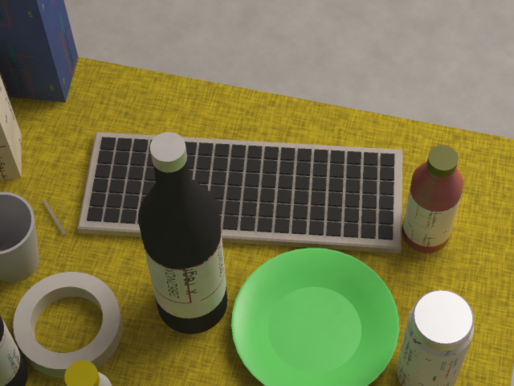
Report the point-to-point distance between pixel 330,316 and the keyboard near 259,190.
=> About 0.17 m
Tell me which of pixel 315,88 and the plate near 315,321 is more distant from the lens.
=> Pixel 315,88
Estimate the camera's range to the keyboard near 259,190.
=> About 1.24 m
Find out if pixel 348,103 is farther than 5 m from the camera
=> No
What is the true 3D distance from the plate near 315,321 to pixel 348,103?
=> About 1.07 m
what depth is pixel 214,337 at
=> About 1.16 m
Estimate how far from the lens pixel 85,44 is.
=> About 2.27 m
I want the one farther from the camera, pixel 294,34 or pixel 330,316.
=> Pixel 294,34
